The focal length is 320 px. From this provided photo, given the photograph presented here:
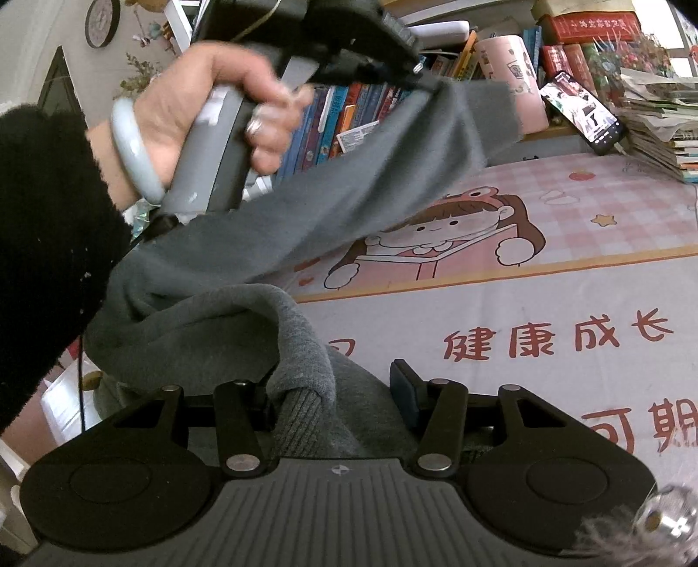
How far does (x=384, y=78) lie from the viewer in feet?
0.639

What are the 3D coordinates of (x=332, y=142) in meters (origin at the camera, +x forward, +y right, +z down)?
(0.620, -0.015, -0.305)

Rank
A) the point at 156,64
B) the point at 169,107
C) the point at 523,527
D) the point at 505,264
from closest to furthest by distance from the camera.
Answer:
the point at 523,527, the point at 169,107, the point at 505,264, the point at 156,64

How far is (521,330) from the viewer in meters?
0.160

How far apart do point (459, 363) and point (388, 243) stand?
0.192 metres

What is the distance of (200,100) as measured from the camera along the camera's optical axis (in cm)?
12.5

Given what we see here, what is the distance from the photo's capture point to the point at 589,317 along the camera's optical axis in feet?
0.463

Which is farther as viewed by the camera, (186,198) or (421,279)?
(421,279)

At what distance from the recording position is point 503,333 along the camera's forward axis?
0.539 feet

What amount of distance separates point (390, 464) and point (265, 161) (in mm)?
156

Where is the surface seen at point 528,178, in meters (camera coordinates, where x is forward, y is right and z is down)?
(0.348, 0.241, -0.144)

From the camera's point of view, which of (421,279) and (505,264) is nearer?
(505,264)

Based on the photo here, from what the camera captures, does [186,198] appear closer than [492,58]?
Yes

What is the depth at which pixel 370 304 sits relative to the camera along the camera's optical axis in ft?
0.812

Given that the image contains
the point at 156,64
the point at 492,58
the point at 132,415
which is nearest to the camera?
the point at 132,415

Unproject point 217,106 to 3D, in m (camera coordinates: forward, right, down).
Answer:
(0.132, -0.059, -0.090)

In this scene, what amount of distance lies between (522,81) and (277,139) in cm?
43.4

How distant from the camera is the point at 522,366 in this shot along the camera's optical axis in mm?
140

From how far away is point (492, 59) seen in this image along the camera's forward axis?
0.356 metres

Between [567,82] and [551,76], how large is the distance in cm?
3.1

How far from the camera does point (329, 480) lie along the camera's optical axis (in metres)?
0.051

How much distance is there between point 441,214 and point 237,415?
329 millimetres

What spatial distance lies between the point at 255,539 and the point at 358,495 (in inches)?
0.75
